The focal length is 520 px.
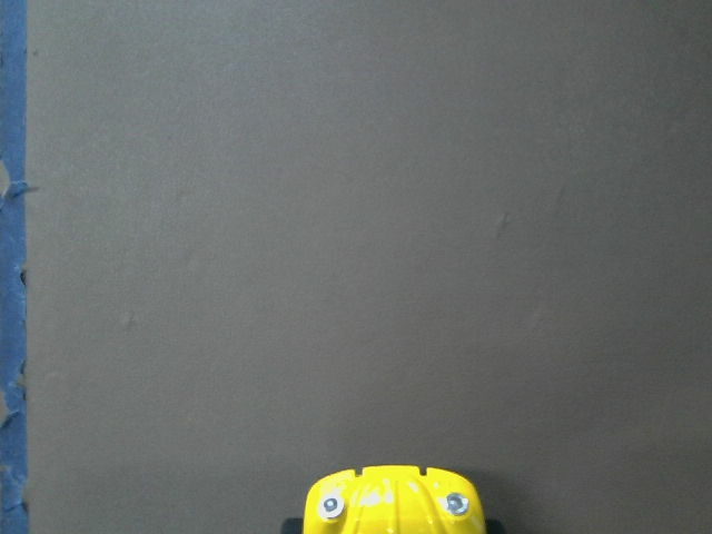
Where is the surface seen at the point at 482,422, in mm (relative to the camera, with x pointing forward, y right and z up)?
(162, 39, -48)

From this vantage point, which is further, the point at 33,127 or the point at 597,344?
the point at 33,127

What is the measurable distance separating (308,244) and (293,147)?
0.03m

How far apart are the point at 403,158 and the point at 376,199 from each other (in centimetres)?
1.6

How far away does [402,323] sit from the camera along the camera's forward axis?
166mm

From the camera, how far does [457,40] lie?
0.561ft

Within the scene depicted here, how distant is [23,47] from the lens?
0.18 meters

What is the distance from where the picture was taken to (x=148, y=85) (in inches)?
7.05

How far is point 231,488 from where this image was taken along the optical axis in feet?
0.55

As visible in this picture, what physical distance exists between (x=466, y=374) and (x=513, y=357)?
0.61 inches

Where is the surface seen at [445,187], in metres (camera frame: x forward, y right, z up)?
(0.168, 0.029, 0.027)

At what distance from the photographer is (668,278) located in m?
0.16

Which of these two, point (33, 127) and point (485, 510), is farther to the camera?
point (33, 127)

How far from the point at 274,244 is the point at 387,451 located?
76mm

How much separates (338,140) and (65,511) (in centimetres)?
15.3

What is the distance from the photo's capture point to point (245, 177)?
17.4cm

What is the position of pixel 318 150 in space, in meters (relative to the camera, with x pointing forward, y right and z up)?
(0.172, -0.013, 0.040)

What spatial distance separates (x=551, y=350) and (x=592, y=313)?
1.7 centimetres

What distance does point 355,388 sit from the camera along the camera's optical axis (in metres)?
0.17

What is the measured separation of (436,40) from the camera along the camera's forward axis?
0.563ft
